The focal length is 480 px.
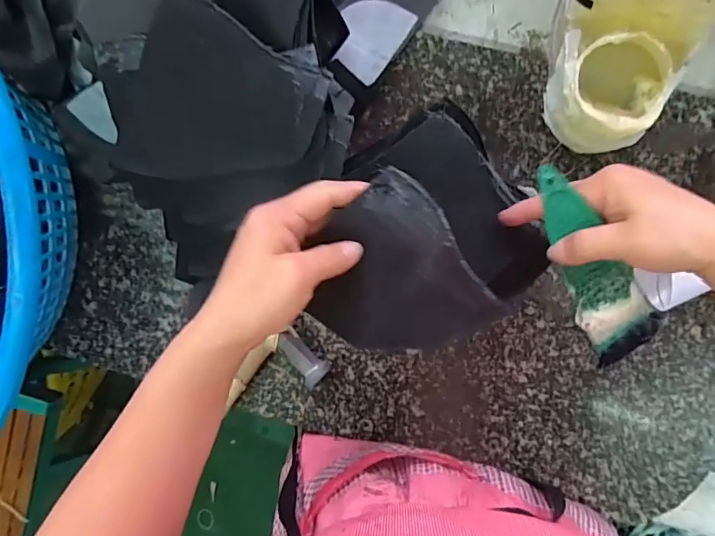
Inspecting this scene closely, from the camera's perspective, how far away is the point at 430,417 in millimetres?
459

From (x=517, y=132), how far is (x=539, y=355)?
0.657 feet

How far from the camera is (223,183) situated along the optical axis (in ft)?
1.32

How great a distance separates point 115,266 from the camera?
49.4 cm

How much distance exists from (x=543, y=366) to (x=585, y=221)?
0.624 feet

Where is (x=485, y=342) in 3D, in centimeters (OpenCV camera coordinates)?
(11.8, 6.9, 43.7)

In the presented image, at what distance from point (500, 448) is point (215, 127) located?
14.89 inches

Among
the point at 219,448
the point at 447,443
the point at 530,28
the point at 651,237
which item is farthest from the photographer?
the point at 219,448

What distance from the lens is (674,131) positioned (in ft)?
1.25

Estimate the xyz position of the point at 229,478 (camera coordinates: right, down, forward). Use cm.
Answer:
(-37.0, 61.4, 143.1)

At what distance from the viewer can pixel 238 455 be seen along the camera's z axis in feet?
4.69

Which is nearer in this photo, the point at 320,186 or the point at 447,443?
the point at 320,186

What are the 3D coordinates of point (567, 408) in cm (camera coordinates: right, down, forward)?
(19.4, 13.1, 43.2)

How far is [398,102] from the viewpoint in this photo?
419mm

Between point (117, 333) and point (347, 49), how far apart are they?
0.36m

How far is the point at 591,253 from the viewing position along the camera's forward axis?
0.27 metres

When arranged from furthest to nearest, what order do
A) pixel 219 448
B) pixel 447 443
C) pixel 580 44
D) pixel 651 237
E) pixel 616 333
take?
pixel 219 448 → pixel 447 443 → pixel 580 44 → pixel 616 333 → pixel 651 237

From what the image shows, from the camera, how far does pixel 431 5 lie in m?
0.42

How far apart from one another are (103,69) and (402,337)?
0.926 feet

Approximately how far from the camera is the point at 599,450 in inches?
17.01

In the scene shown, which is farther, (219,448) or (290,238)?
(219,448)

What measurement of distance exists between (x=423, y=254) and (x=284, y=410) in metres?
0.26

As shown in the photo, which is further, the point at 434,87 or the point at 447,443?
the point at 447,443
